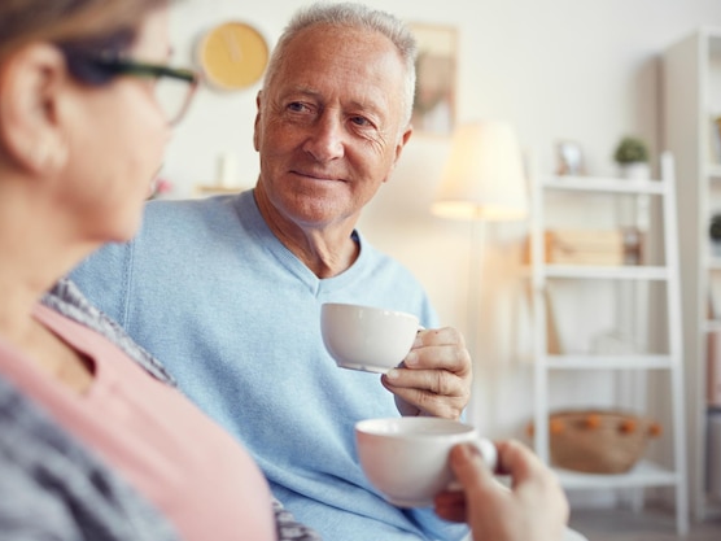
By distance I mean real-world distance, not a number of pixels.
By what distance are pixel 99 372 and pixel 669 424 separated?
3.43 metres

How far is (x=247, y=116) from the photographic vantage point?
10.6ft

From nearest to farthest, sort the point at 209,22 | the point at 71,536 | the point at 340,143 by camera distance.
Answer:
1. the point at 71,536
2. the point at 340,143
3. the point at 209,22

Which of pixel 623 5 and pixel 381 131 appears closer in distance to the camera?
pixel 381 131

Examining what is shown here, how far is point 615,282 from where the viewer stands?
358 centimetres

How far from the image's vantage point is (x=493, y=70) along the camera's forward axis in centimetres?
349

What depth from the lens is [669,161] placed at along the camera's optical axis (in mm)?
3265

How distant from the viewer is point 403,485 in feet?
2.25

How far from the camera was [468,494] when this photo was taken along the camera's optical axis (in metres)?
0.63

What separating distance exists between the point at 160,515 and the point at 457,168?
2.65 meters

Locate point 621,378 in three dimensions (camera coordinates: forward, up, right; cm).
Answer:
(359, -55, 134)

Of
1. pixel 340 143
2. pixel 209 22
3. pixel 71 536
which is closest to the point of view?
pixel 71 536

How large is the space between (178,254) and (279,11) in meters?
2.40

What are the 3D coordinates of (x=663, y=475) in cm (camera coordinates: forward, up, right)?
(312, -92, 135)

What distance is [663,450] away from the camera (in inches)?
139

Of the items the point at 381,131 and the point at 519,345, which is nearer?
the point at 381,131

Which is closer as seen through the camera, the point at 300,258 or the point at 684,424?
the point at 300,258

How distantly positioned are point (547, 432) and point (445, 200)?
115cm

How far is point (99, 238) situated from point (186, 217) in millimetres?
703

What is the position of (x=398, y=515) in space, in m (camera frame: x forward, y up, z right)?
(1.14, -0.40, 0.06)

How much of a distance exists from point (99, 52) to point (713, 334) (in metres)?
3.35

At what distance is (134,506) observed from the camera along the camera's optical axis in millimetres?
491

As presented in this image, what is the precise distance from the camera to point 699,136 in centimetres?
333
